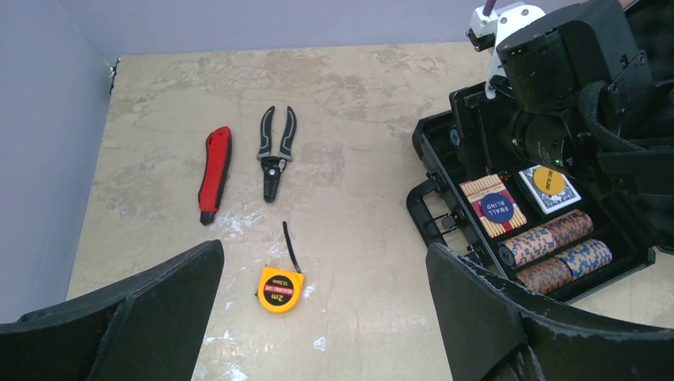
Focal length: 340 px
How close are the fingertips to the yellow tape measure at column 279, row 289, distance-wise? 0.334 m
What's the spacing between the jaw tips and the red utility knife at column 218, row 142? 0.447 m
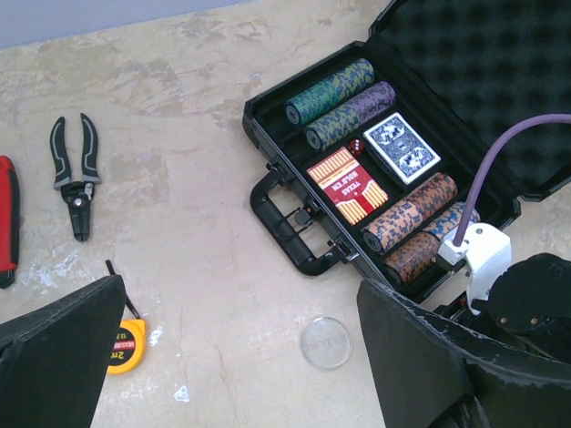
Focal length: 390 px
How close are the fingertips to the yellow tape measure, distance-wise? 0.326 m
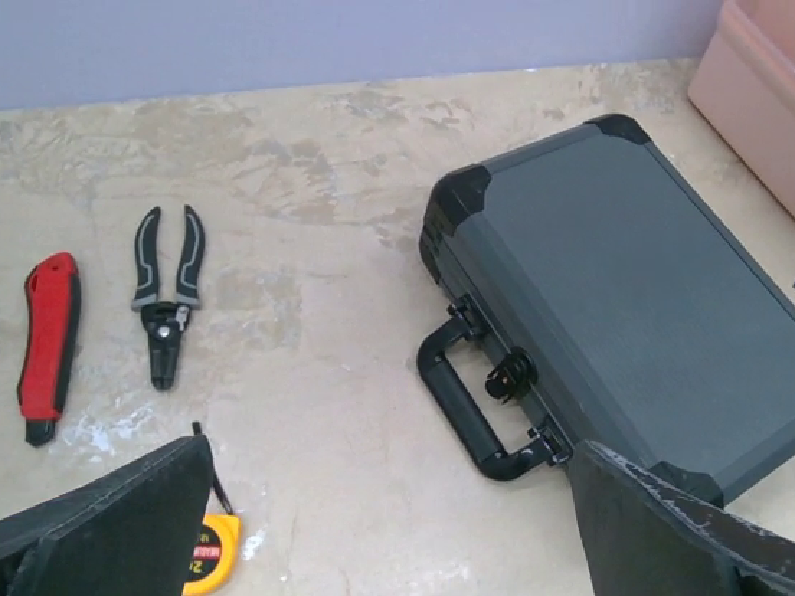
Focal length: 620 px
How close are the fingertips to the yellow tape measure, distance-wise? 0.343 m
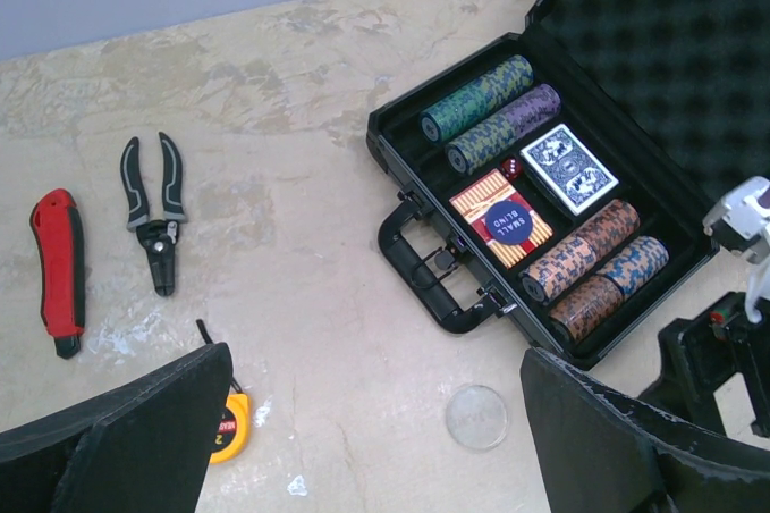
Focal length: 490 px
How close are the fingertips to the red-handled knife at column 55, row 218, distance-wise? 0.449 m
